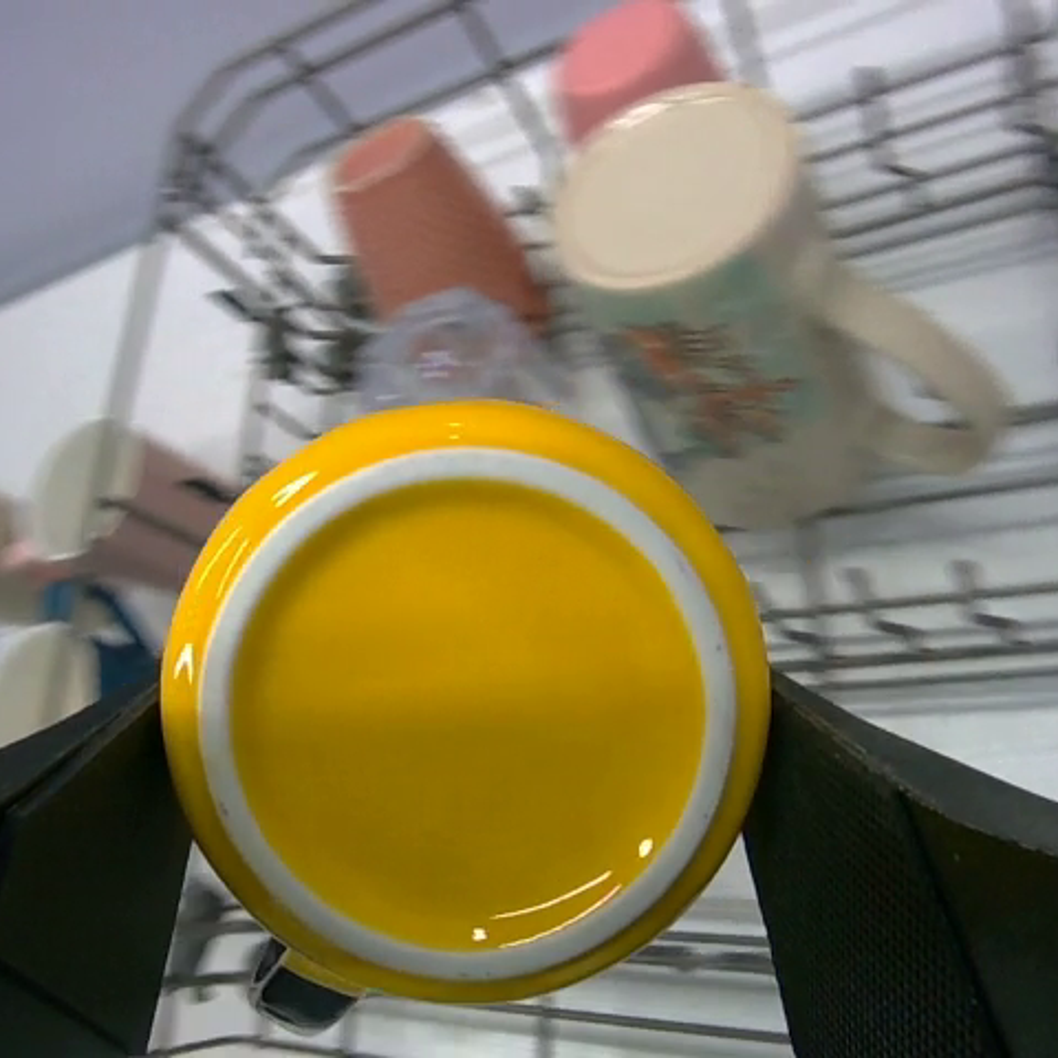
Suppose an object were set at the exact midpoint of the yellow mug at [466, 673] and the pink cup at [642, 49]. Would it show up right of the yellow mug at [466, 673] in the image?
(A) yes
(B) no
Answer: A
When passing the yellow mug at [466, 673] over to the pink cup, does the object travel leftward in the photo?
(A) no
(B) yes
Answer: A
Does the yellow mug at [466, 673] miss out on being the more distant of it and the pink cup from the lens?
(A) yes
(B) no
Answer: A
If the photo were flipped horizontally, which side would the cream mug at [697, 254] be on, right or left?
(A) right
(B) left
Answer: B
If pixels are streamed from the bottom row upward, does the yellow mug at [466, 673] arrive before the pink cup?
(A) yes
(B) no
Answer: A
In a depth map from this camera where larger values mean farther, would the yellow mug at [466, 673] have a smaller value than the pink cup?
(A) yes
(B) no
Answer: A
